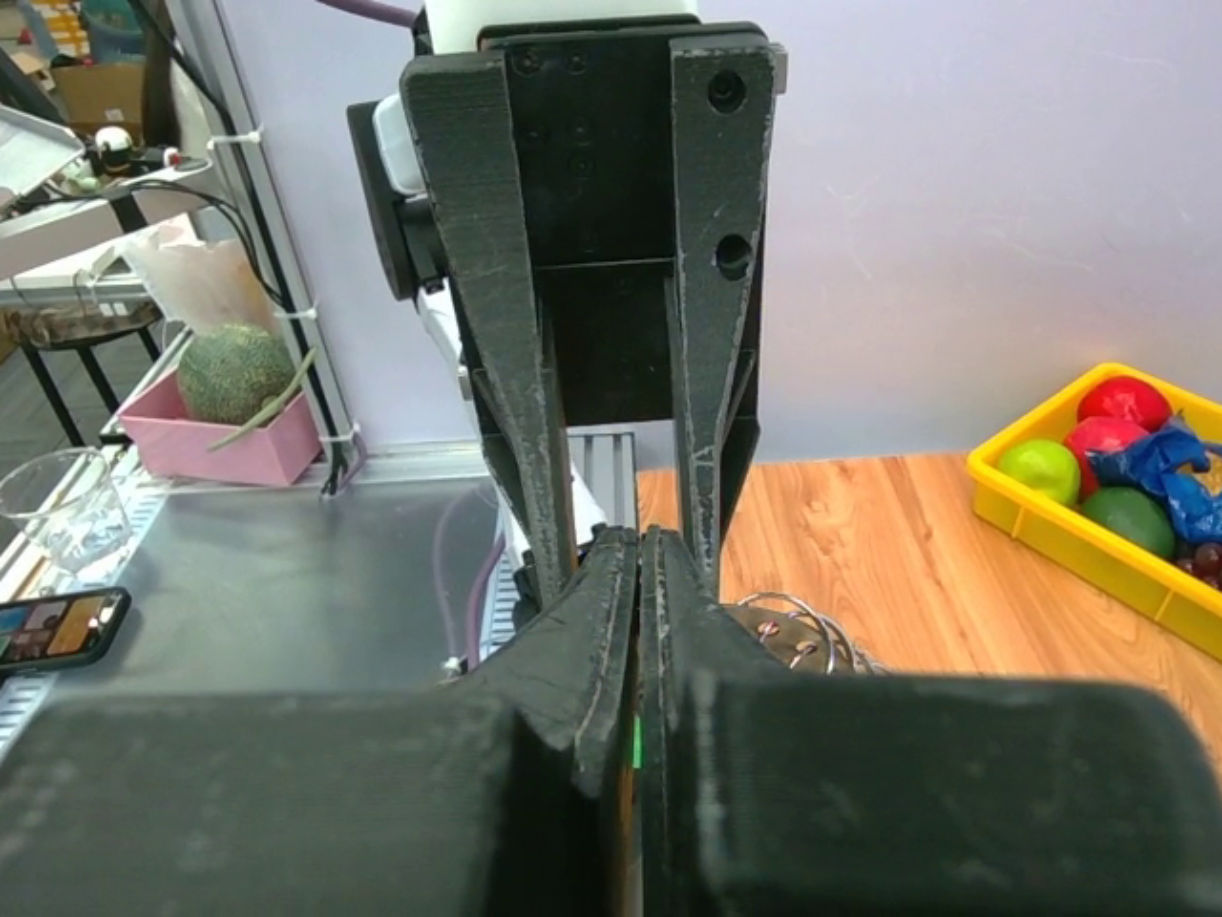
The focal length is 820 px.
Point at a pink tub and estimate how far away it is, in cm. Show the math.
Location: (273, 453)
Edges: (120, 418), (319, 446)
Apparent size = √((319 - 120)² + (446 - 418)²) = 201 px
Real size ≈ 19.5 cm
Distance from the camera = focal length × real size / apparent size = 820 × 19.5 / 201 = 79.6 cm
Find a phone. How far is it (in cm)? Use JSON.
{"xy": [48, 631], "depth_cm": 66.4}
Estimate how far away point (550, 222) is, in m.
0.186
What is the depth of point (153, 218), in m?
0.630
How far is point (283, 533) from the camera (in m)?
0.764
